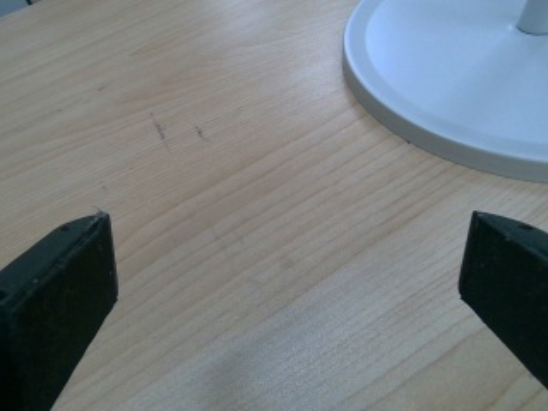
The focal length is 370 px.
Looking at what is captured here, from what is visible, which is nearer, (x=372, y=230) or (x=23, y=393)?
(x=23, y=393)

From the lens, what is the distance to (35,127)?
0.247 m

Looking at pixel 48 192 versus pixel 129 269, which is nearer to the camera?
pixel 129 269

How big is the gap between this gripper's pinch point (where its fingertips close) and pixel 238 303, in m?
0.058

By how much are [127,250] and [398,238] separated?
0.419ft

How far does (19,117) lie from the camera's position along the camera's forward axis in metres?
0.256

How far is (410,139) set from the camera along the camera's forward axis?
0.643 feet

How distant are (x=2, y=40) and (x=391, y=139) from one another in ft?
1.199

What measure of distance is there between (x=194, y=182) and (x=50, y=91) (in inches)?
6.42

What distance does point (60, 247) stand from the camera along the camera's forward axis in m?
0.072

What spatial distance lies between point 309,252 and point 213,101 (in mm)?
124

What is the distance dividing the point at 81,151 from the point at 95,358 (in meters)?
0.133

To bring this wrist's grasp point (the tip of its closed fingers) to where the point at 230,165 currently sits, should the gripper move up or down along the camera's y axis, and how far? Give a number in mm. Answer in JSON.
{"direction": "up", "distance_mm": 30}

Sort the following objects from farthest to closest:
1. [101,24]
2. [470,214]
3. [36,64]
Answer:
1. [101,24]
2. [36,64]
3. [470,214]

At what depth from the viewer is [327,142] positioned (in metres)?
0.204

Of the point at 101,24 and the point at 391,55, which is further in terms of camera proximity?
the point at 101,24

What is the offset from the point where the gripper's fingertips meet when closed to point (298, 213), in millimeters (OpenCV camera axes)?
(10, -4, 67)

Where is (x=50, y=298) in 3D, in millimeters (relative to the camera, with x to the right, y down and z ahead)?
(-41, 17, 64)

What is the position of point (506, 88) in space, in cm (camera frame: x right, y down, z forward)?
(11.7, -6.0, 19.6)

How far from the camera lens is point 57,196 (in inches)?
8.15

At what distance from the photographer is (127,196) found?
7.88 inches

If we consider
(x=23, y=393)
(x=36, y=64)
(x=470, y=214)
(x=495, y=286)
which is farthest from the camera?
(x=36, y=64)

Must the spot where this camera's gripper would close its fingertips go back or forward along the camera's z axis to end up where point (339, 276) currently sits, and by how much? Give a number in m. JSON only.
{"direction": "forward", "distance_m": 0.046}

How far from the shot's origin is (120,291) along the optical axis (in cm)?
16.6

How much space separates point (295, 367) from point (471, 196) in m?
0.110

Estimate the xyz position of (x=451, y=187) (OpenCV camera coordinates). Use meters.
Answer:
(0.082, -0.008, 0.179)

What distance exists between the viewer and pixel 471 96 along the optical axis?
0.196 m
